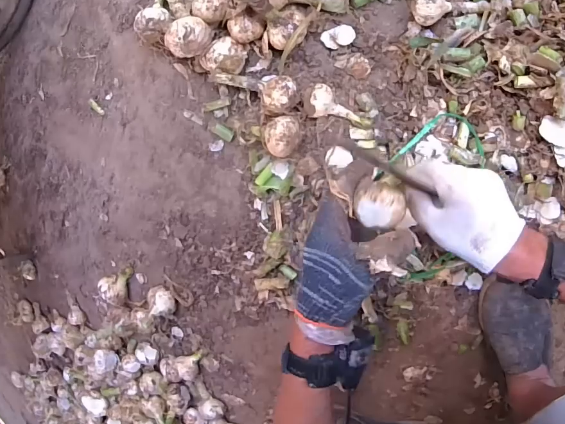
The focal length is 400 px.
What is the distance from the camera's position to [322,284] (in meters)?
0.350

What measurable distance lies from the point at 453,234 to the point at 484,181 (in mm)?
58

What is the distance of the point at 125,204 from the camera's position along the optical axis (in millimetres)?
673

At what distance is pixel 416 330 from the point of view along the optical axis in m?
0.562

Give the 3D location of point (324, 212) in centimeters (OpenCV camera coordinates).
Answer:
(3.8, 0.0, 36.2)

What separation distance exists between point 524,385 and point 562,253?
25.2 centimetres

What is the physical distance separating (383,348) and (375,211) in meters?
0.322

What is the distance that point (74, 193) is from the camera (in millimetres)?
720

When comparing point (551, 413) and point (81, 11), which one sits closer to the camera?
point (551, 413)

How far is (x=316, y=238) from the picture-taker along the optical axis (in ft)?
1.190

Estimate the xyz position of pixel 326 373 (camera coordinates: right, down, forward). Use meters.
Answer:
(0.036, 0.159, 0.366)

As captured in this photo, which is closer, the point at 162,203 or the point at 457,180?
the point at 457,180

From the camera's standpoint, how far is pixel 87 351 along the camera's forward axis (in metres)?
0.775

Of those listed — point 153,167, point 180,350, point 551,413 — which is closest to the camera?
point 551,413

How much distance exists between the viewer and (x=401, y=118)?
18.61 inches

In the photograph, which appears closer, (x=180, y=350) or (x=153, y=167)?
(x=153, y=167)

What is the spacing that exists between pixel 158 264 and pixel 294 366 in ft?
1.303

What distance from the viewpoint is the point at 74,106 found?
66.5 centimetres

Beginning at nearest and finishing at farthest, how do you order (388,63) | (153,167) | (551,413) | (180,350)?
(551,413)
(388,63)
(153,167)
(180,350)

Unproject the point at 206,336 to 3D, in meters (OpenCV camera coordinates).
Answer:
(-0.147, 0.229, 0.697)

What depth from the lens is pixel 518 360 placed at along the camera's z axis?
444 millimetres

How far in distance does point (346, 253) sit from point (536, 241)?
0.575ft

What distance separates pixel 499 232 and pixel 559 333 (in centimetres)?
35.3
